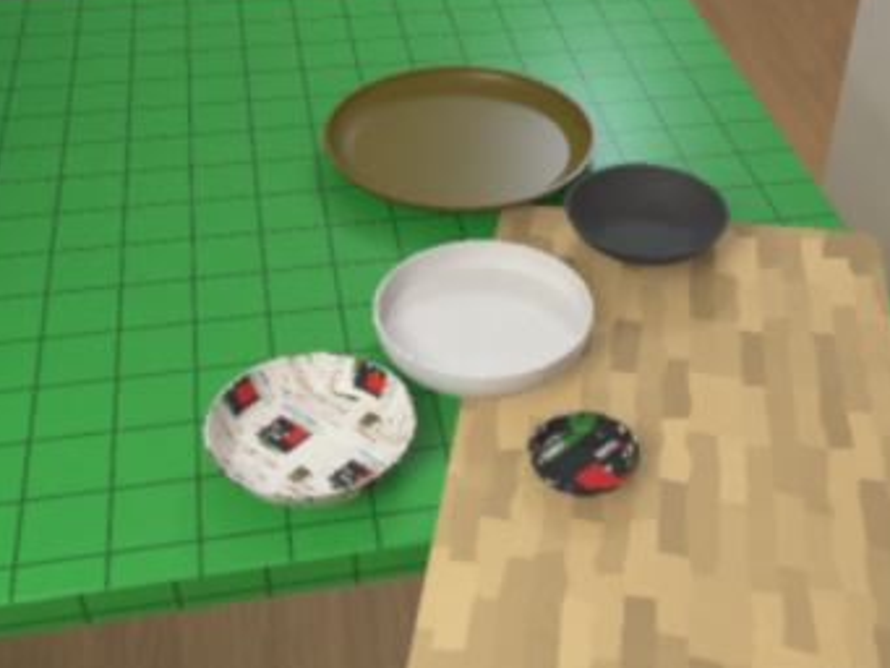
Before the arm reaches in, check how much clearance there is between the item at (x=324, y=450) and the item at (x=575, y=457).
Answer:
6.4 cm
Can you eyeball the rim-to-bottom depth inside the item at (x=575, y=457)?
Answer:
0.9 cm
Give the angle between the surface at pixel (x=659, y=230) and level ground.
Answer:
0 deg
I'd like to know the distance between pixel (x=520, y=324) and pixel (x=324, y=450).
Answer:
15.6 cm
